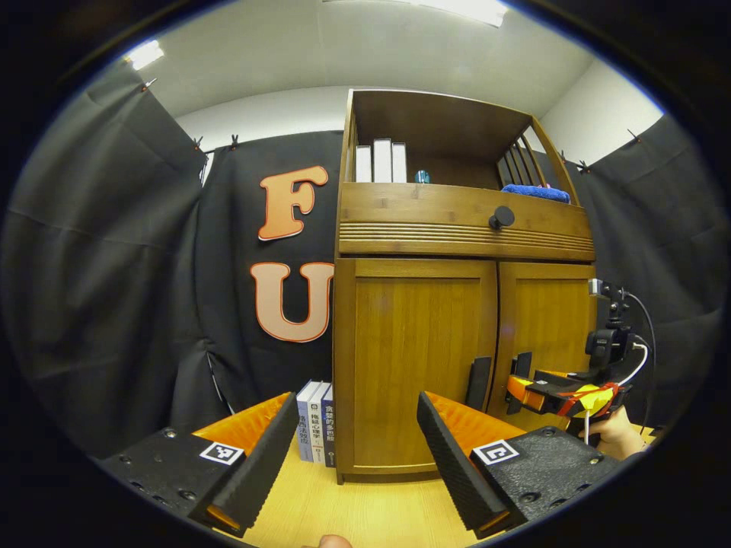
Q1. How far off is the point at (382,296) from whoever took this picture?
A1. The camera is 37.4 cm from the point at (382,296).

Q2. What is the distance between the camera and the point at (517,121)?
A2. Roughly 54.7 cm.

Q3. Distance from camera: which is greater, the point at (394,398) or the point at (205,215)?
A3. The point at (205,215) is more distant.

